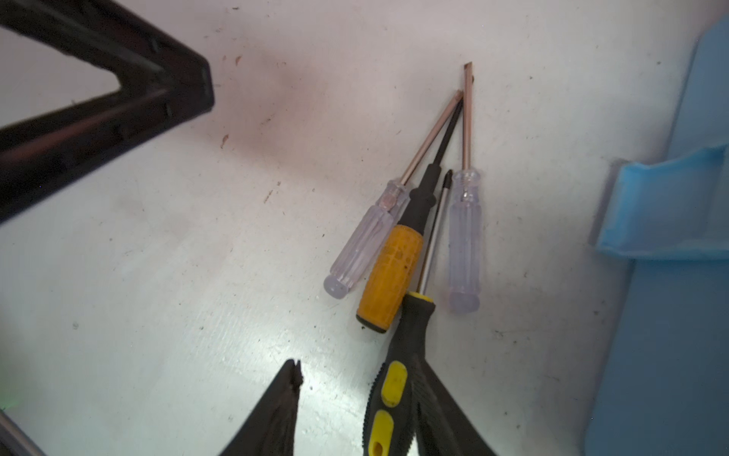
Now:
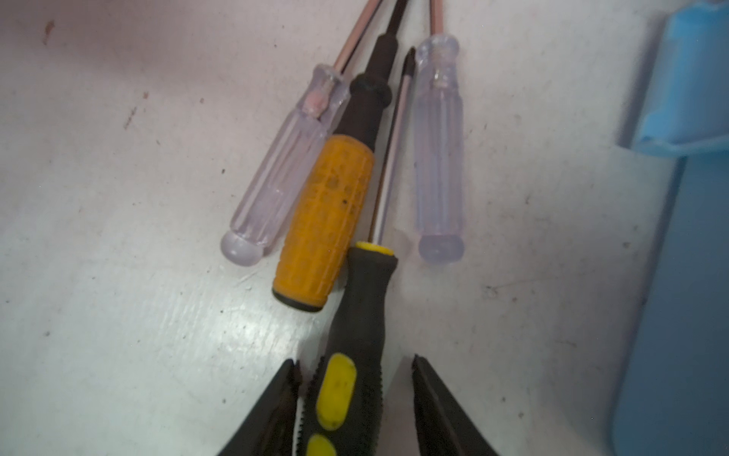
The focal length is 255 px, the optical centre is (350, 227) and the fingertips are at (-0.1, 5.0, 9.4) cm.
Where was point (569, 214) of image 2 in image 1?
[555, 287]
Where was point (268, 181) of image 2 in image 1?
[355, 247]
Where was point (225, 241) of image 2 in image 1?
[327, 281]
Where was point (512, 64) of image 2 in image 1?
[516, 186]
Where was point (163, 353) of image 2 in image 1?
[273, 350]
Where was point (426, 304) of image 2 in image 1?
[453, 338]
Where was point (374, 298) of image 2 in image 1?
[419, 329]
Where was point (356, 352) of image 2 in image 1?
[407, 361]
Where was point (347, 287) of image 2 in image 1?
[401, 319]
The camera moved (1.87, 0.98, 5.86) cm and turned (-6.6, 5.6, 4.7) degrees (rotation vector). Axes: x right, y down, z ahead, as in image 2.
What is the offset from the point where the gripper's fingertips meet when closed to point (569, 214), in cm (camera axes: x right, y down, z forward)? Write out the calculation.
Same point in image 1: (555, 287)
Lens distortion: small
Corrected for the turn = (555, 287) rotated by (6.6, -5.6, -4.7) degrees = (517, 239)
Disparity in x = 517 - 569 = -52 px
Pixels from centre = 517 - 350 = 167 px
Depth = (focal length * move right - pixels from centre * move ahead) / disparity = (255 * 1.87 - 167 * 5.86) / (-52) = (476.85 - 978.62) / (-52) = -501.77 / (-52) = 9.6 cm
Right of the camera = (x - centre x) * depth / focal length = (569 - 350) * 9.6 / 255 = 8.2 cm
Down from the camera = (y - centre y) * depth / focal length = (214 - 227) * 9.6 / 255 = -0.5 cm
Offset = (right, down, depth) - fingertips = (8.2, -0.5, 9.6) - (-0.1, 5.0, 9.4) = (8.3, -5.5, 0.2) cm
Between the fingers? no
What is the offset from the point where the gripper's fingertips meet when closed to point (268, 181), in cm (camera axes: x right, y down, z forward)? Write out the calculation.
Same point in image 1: (355, 247)
Lens distortion: small
Corrected for the turn = (355, 247) rotated by (6.6, -5.6, -4.7) degrees = (330, 218)
Disparity in x = 330 - 268 = 62 px
Pixels from centre = 330 - 350 = -20 px
Depth = (focal length * move right - pixels from centre * move ahead) / disparity = (255 * 1.87 - (-20) * 5.86) / 62 = (476.85 - (-117.2)) / 62 = 594.05 / 62 = 9.6 cm
Right of the camera = (x - centre x) * depth / focal length = (268 - 350) * 9.6 / 255 = -3.1 cm
Down from the camera = (y - centre y) * depth / focal length = (181 - 227) * 9.6 / 255 = -1.7 cm
Offset = (right, down, depth) - fingertips = (-3.1, -1.7, 9.6) - (-0.1, 5.0, 9.4) = (-3.0, -6.7, 0.2) cm
Between the fingers? no
